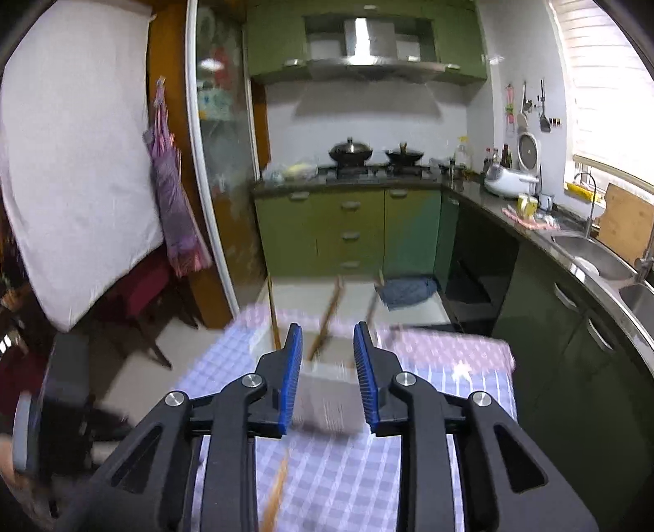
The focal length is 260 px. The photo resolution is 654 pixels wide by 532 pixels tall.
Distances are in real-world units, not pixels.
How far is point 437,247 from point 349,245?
2.137ft

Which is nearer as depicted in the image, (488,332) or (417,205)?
(488,332)

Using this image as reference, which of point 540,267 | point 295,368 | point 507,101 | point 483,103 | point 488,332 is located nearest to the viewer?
point 295,368

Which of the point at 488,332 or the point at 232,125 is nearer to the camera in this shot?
the point at 488,332

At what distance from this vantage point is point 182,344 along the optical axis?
146.8 centimetres

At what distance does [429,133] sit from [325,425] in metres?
2.224

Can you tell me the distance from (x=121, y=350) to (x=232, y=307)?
1.059 meters

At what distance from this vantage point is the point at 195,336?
5.031 ft

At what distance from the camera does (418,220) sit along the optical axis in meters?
1.664

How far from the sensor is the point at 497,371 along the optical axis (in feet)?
1.198

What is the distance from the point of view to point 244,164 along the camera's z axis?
61.25 inches

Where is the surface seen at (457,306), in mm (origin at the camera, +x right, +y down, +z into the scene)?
(801, 245, 1403)

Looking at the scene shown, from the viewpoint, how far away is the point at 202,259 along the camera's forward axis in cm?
127.0

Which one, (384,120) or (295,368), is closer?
(295,368)

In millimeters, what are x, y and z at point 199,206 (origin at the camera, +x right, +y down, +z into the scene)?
(-635, -300, 1137)

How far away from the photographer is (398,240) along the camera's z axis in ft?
5.767

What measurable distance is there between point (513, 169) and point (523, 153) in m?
0.213

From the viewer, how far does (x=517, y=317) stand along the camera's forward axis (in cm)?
77.1

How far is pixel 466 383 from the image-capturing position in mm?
359

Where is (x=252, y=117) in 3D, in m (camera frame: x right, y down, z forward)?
(-0.549, -1.099, 1.595)

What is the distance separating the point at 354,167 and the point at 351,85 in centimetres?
76.4

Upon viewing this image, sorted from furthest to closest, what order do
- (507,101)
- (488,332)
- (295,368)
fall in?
(507,101) → (488,332) → (295,368)

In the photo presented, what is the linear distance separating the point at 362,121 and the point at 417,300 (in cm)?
147.9
